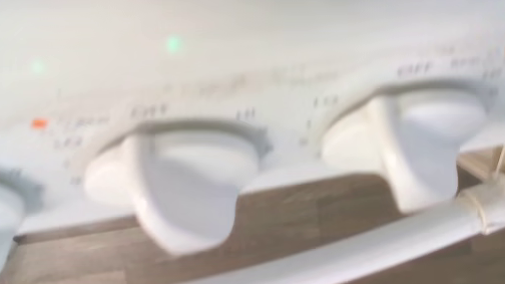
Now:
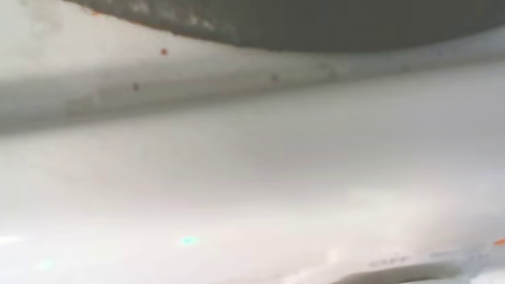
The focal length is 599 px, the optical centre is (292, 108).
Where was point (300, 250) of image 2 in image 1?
[343, 34]
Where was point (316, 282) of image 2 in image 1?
[349, 94]
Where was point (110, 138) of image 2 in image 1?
out of view
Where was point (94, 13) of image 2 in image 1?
out of view
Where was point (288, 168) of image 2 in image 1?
out of view
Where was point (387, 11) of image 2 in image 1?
out of view
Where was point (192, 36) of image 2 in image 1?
out of view
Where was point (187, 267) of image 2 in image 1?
[248, 45]
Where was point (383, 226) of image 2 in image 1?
[416, 9]
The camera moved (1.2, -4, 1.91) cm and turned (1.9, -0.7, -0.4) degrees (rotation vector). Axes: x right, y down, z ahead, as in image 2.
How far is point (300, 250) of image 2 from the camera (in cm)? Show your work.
Match in image 1: (343, 34)
Lens distortion: small
Corrected for the turn = (343, 34) rotated by (-1.9, 0.7, 0.4) degrees = (351, 54)
Disparity in y = 54 - 250 = -196 px
Pixels from centre = 54 - 108 = -54 px
Depth = (focal length * move down - pixels from centre * move ahead) / disparity = (599 * (-4) - (-54) * 1.91) / (-196) = (-2396 - (-103.14)) / (-196) = -2292.86 / (-196) = 11.7 cm
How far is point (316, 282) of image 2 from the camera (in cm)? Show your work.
Match in image 1: (349, 94)
Lens distortion: small
Corrected for the turn = (349, 94) rotated by (-1.9, 0.7, 0.4) degrees = (356, 114)
Disparity in y = 114 - 282 = -168 px
Pixels from centre = 114 - 108 = 6 px
Depth = (focal length * move down - pixels from centre * move ahead) / disparity = (599 * (-4) - 6 * 1.91) / (-168) = (-2396 - 11.46) / (-168) = -2407.46 / (-168) = 14.3 cm
